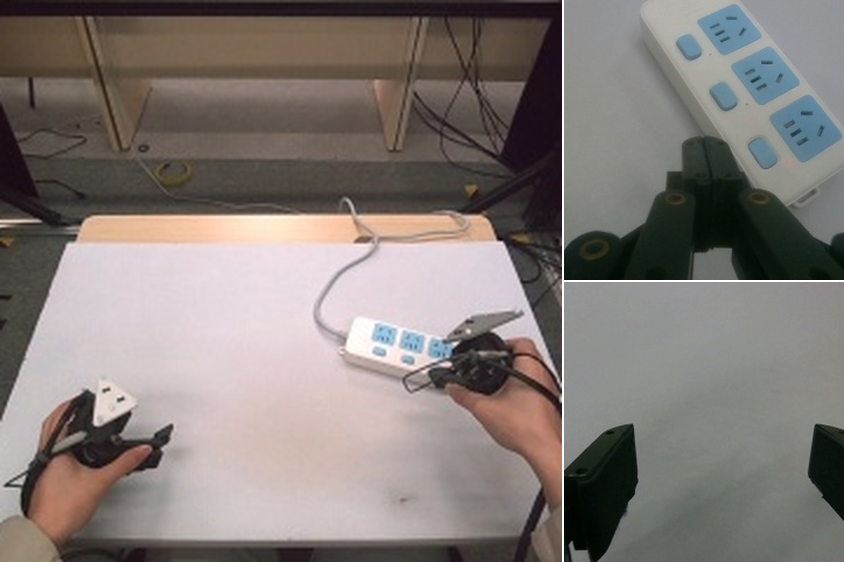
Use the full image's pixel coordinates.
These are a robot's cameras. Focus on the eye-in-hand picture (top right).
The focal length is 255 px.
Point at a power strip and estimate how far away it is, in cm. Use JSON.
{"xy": [748, 88], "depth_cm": 15.8}
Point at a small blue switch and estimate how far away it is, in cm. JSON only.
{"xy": [723, 97], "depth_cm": 15.3}
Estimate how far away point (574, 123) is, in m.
0.177
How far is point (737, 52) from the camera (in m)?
0.166
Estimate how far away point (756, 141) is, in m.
0.148
